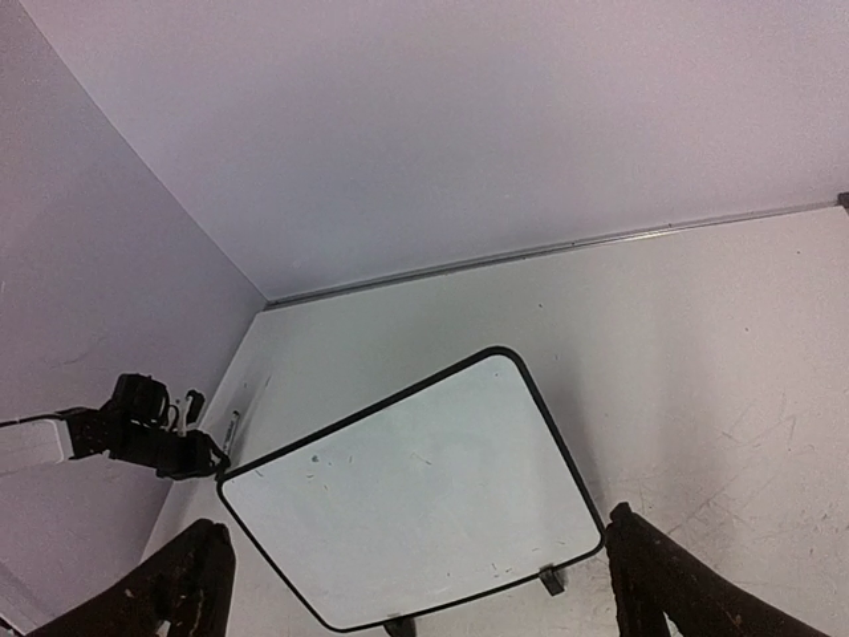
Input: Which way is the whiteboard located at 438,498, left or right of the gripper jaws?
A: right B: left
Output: A
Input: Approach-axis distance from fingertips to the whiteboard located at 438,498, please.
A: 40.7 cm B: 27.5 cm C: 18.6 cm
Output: C
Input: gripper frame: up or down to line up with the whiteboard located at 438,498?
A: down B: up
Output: A
